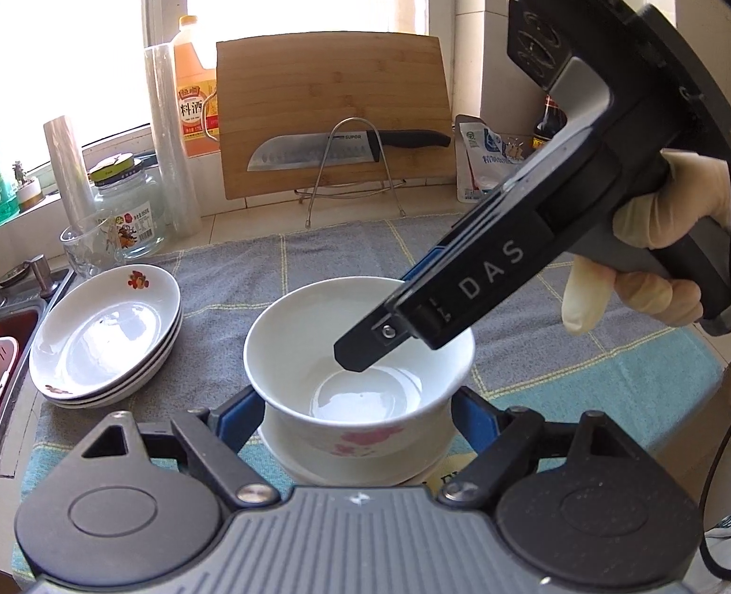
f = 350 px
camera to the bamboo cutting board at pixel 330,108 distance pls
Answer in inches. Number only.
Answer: 17.7
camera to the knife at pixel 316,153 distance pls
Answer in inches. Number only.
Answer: 17.9
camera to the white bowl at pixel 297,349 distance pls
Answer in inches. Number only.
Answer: 7.2
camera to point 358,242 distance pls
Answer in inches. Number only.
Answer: 17.7
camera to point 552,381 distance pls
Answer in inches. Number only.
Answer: 10.5
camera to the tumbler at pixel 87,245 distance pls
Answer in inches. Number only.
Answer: 12.2
